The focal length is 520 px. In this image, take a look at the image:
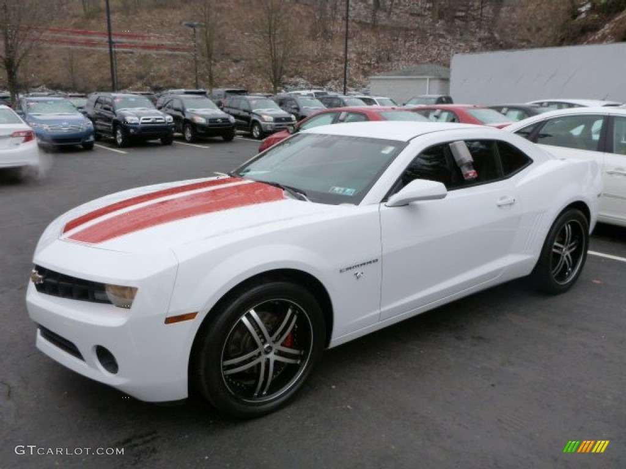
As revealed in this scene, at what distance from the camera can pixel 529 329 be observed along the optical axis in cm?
394

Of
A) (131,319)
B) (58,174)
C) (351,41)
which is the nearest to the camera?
(131,319)

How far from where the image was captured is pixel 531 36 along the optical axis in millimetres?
46594

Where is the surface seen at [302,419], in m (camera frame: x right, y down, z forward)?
(-0.05, 1.00, 2.82)

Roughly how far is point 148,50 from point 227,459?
6492 centimetres

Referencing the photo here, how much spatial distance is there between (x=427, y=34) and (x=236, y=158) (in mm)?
68648

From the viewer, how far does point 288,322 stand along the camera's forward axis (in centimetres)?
286

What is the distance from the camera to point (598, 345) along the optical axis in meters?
3.70

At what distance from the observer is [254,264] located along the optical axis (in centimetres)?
260

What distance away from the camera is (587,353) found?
3588mm

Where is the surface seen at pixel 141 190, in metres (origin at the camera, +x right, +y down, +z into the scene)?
(-1.28, -0.33, 3.91)

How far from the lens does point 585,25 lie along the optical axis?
37594 millimetres

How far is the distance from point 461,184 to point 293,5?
78.2 metres

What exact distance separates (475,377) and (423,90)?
3621 cm

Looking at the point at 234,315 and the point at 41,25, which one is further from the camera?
the point at 41,25

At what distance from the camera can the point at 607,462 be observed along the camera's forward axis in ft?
8.23

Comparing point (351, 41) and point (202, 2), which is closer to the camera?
point (202, 2)

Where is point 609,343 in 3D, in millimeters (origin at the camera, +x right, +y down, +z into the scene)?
(2120, 779, 3734)

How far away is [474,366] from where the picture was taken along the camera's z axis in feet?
11.1

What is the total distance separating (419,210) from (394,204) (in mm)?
219

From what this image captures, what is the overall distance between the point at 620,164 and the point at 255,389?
17.5ft

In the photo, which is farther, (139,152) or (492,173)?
(139,152)

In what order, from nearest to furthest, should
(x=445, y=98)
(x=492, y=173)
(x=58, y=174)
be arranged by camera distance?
(x=492, y=173)
(x=58, y=174)
(x=445, y=98)
